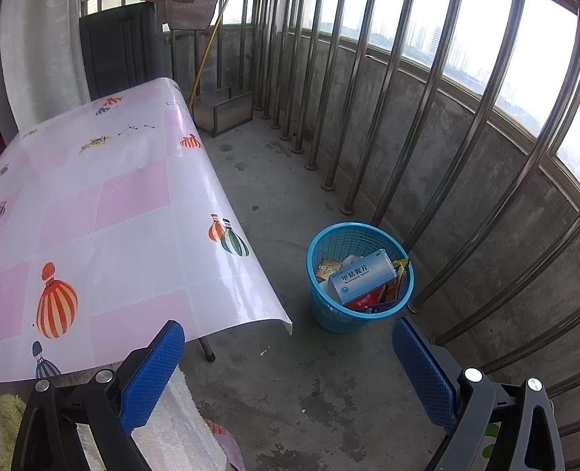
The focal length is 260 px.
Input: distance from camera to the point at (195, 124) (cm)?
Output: 133 cm
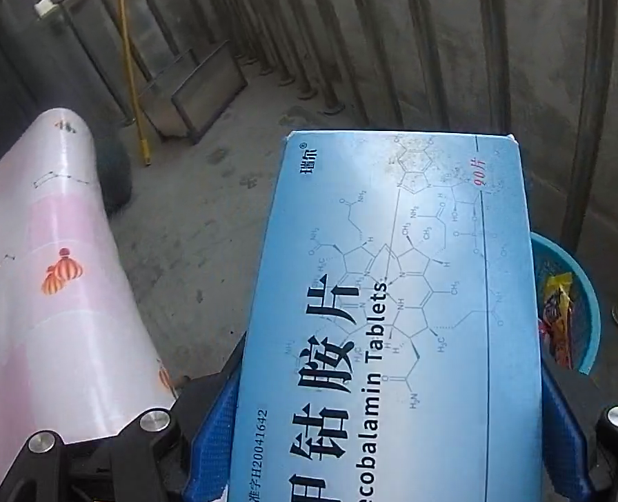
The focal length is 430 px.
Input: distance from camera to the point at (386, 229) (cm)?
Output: 10 cm
